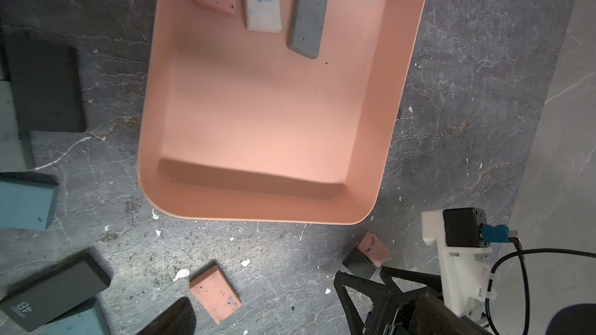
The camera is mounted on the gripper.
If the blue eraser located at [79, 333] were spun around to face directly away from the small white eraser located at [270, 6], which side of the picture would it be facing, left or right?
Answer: left
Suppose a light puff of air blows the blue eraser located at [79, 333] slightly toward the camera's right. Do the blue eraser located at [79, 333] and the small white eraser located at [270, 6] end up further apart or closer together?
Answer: closer together
